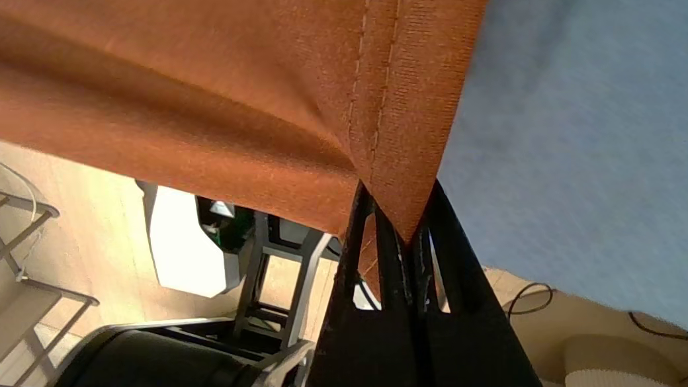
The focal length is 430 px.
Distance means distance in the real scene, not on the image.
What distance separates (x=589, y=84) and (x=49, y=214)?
1.593 metres

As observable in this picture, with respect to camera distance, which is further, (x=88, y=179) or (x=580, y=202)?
(x=88, y=179)

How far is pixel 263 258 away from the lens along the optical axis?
2.596ft

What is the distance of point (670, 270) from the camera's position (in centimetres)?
16.9

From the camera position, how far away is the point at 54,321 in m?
1.663

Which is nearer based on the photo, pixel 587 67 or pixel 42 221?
pixel 587 67

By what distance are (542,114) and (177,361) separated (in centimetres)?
39.9

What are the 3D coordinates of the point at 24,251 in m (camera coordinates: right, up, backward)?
(-1.119, -0.203, -1.523)

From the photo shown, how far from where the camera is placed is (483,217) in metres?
0.176

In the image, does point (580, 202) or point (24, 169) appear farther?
point (24, 169)

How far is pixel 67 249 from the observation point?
4.835ft

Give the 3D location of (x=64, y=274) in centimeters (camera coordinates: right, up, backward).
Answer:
(-101.2, -29.4, -157.5)

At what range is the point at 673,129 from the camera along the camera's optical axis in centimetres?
12.6

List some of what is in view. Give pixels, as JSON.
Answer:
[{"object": "stitched hem", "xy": [392, 139]}]

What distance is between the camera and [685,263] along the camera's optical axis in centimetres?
16.3

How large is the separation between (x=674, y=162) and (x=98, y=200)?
1.408 metres

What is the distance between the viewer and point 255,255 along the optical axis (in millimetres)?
778

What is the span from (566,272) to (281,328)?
66.2 cm
